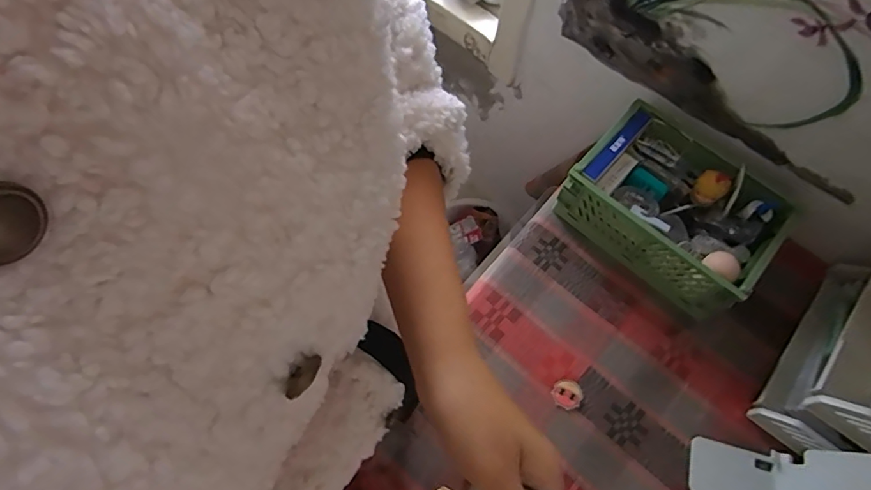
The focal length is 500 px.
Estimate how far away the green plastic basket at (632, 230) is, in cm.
67.4
